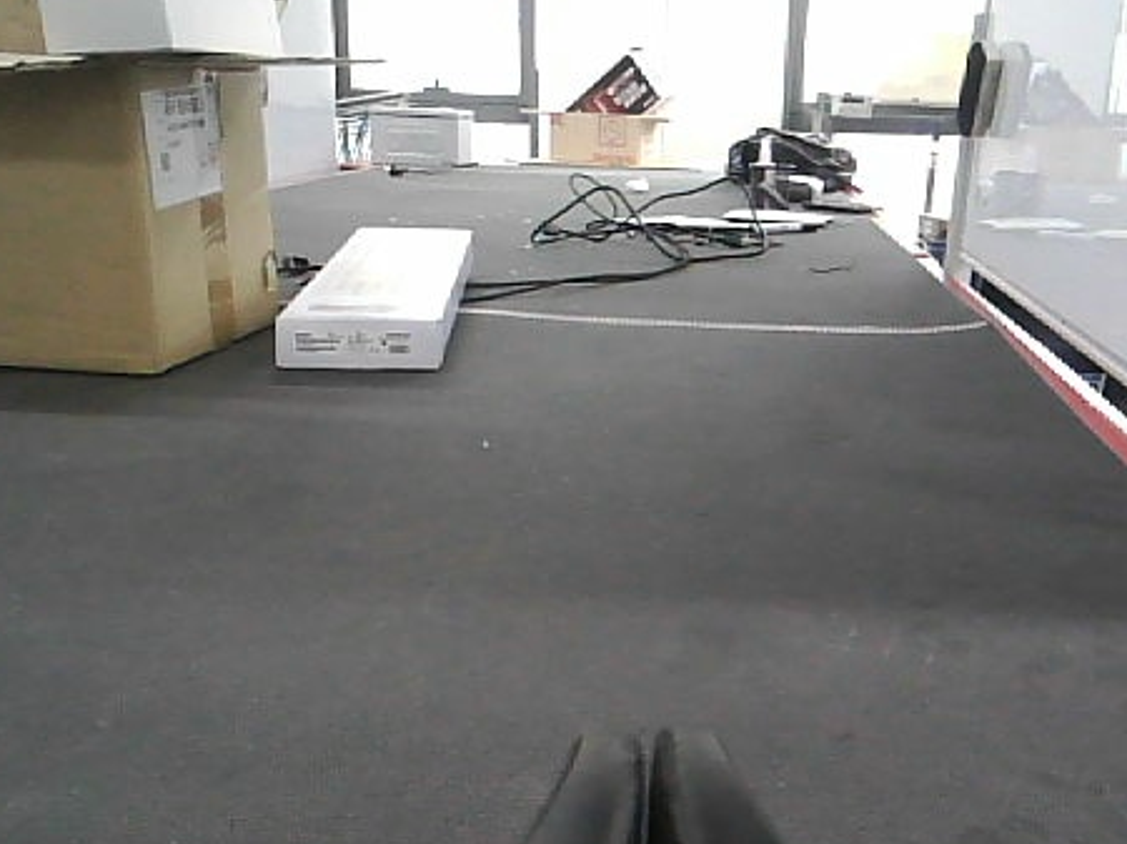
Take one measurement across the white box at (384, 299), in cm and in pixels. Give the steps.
Actual size ≈ 14.4 cm
Opposite edges: (296, 299), (459, 299)
Apparent size = 459 - 296 = 163 px
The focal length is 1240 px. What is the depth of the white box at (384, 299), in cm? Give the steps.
Distance from the camera = focal length * actual size / apparent size = 1240 * 14.4 / 163 = 109.5 cm
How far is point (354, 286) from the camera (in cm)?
116.8
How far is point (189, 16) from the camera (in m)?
0.895
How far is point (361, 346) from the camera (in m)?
1.058
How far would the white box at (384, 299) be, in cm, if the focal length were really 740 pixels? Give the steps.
Distance from the camera = focal length * actual size / apparent size = 740 * 14.4 / 163 = 65.4 cm
